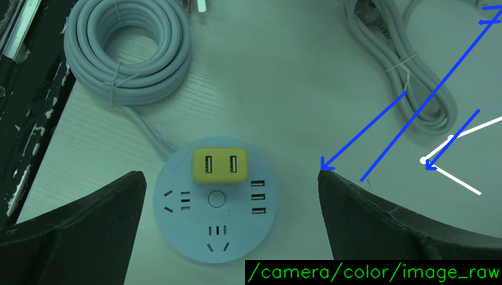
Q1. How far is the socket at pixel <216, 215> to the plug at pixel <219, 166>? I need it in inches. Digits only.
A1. 2.4

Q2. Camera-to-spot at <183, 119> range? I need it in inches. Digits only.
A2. 11.6

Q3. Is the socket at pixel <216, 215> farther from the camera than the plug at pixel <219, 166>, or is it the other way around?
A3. socket

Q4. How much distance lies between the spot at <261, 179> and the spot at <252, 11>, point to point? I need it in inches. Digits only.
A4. 6.8

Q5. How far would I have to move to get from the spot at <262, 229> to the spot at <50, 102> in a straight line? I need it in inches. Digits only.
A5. 8.8

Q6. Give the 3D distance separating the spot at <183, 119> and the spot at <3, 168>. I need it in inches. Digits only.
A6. 6.5

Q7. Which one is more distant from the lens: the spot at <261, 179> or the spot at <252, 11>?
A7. spot at <252, 11>

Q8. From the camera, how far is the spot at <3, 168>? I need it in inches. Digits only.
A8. 10.1

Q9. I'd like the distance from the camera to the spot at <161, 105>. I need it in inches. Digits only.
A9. 11.5

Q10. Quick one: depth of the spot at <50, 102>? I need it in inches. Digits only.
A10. 10.6

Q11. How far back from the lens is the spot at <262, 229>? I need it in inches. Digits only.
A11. 10.6

